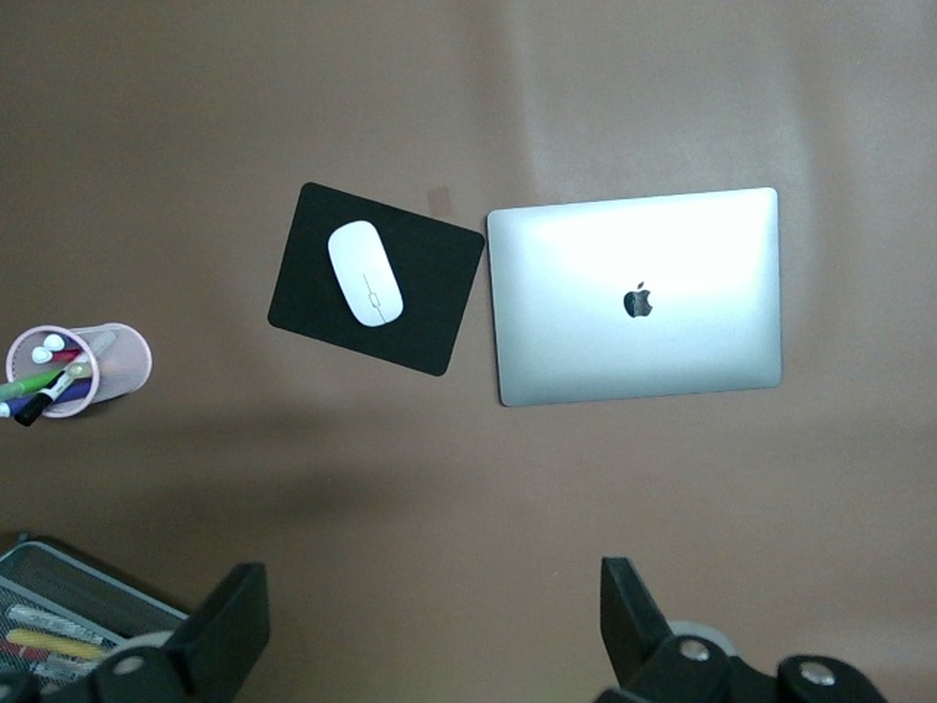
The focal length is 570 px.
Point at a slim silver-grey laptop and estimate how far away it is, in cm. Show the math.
Location: (646, 296)
Opposite edges: (493, 308), (779, 286)
Span in the image = √((779 - 493)² + (308 - 286)²) = 287 px
True span ≈ 30.3 cm
Distance = focal length · true span / span in the image = 570 · 30.3 / 287 = 60.2 cm
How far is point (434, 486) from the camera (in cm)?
64.2
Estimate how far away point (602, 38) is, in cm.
57.9
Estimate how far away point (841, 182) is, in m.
0.59
